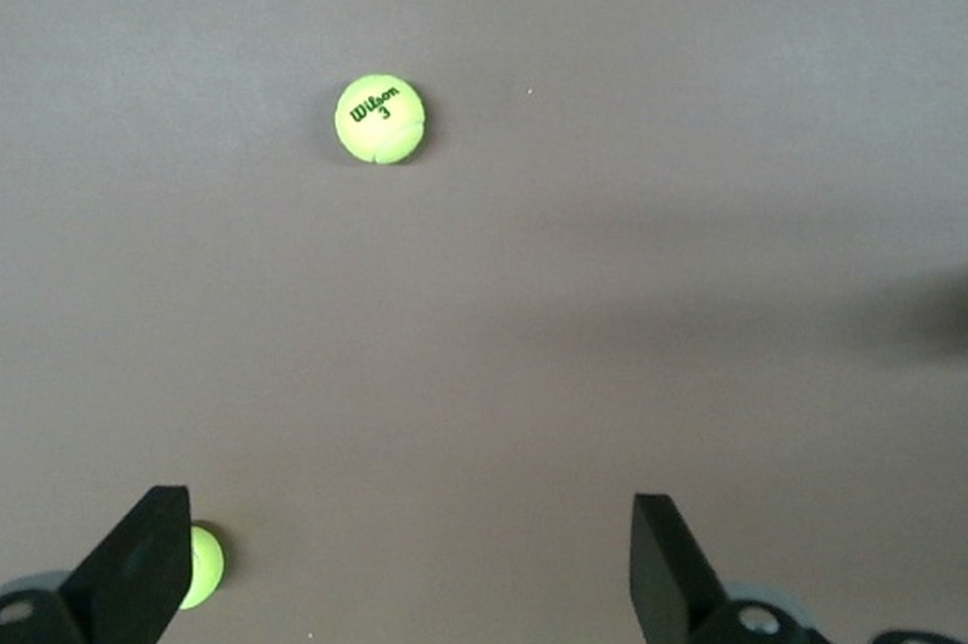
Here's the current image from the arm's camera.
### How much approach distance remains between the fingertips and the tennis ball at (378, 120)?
The along-axis distance from the fingertips to the tennis ball at (378, 120) works out to 15.9 inches.

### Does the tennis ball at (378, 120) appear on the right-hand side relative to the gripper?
no

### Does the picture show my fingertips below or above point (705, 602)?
The fingertips appear above point (705, 602) in the picture.

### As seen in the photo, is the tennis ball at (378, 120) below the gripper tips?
No.

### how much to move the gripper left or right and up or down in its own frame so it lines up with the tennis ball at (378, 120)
The alignment correction needed for the tennis ball at (378, 120) in the gripper's frame is 2.0 inches left and 5.0 inches up.

